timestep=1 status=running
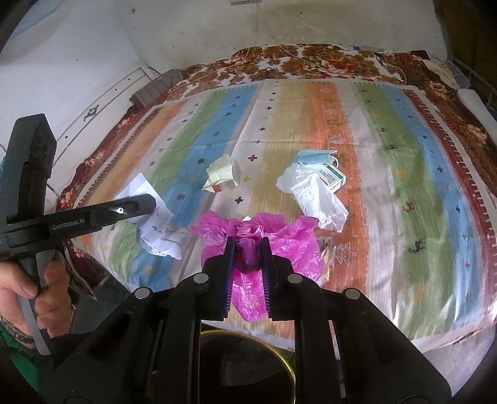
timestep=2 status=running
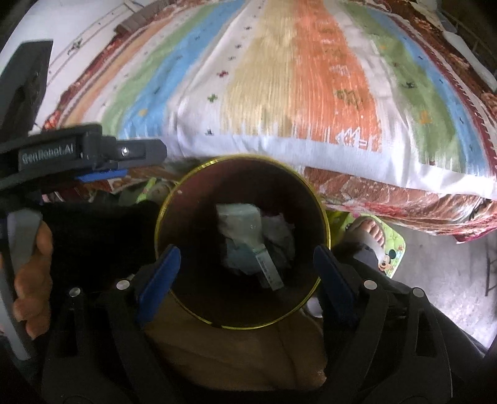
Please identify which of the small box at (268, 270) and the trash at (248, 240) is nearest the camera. The small box.
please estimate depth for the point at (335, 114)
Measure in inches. About 8 in.
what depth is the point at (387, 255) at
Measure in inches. About 16 in.
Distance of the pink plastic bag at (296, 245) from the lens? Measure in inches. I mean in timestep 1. About 5 in.
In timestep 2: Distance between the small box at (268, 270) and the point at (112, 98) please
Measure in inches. About 21 in.
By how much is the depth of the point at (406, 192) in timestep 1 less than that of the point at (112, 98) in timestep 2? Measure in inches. 3 in.
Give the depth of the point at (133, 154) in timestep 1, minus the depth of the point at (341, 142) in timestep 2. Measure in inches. 17 in.
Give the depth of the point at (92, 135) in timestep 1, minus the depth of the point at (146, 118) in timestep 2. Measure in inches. 23 in.
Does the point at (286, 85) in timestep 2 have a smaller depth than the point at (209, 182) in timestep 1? Yep.
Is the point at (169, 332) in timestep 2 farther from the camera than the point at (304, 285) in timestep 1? Yep.
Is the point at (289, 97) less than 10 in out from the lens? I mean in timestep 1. Nope.
